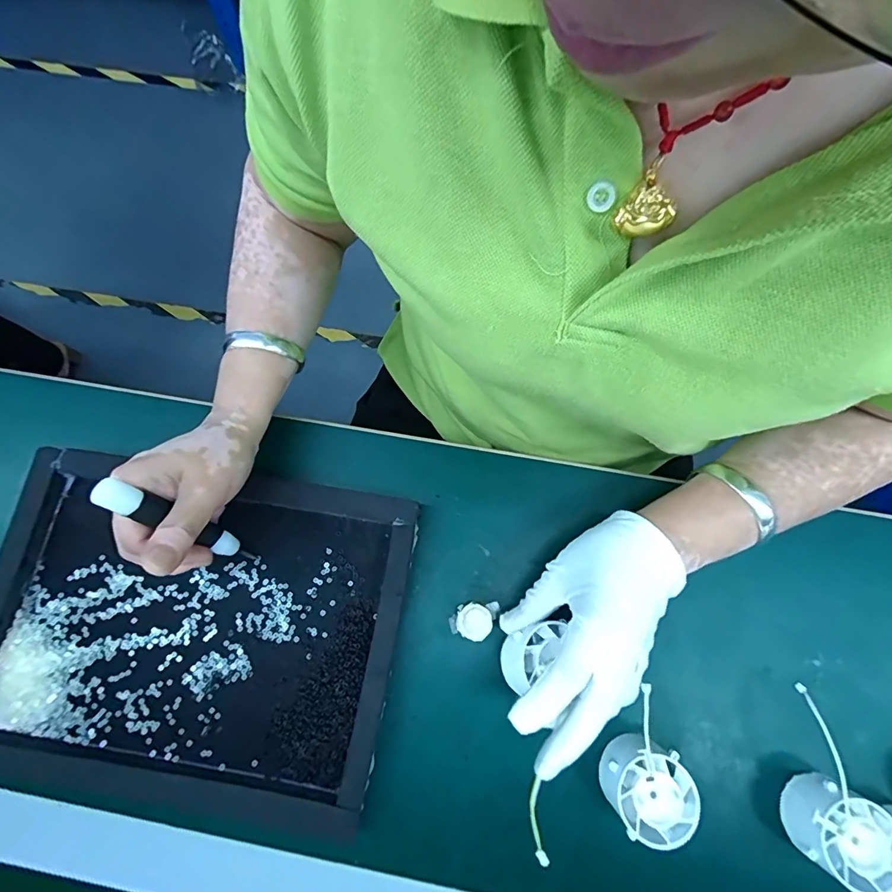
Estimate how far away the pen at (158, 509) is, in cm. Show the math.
Opposite edges: (91, 490), (259, 559)
True size parallel to the image plane ≈ 11.9 cm
Apparent size = √((259 − 91)² + (559 − 490)²) = 182 px
Focal length ≈ 440 px
Distance = focal length × true size / apparent size = 440 × 11.9 / 182 = 28.8 cm
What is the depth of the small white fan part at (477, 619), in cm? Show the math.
Opposite edges: (449, 618), (497, 618)
True size parallel to the image plane ≈ 3.5 cm
Apparent size = 497 − 449 = 48 px
Distance = focal length × true size / apparent size = 440 × 3.5 / 48 = 32.1 cm
